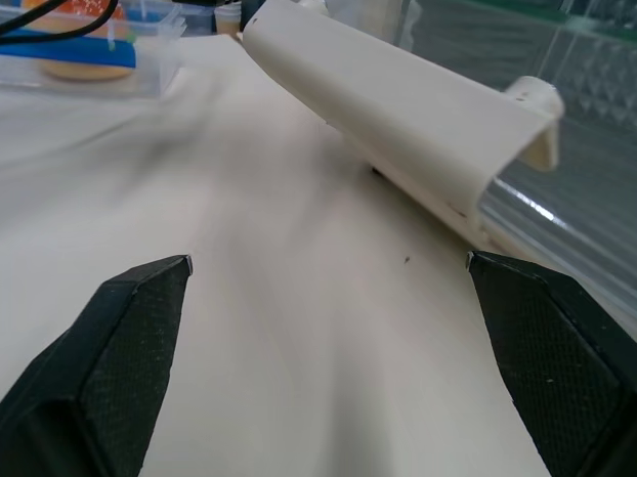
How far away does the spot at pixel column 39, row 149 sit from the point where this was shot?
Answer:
280 millimetres
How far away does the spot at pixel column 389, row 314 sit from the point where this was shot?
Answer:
194 millimetres
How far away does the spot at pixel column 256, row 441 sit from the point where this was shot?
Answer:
138 millimetres
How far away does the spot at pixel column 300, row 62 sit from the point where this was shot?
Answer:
169 millimetres
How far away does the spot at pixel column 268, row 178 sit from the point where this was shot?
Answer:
285 millimetres
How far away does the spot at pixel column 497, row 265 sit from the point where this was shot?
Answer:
89 millimetres
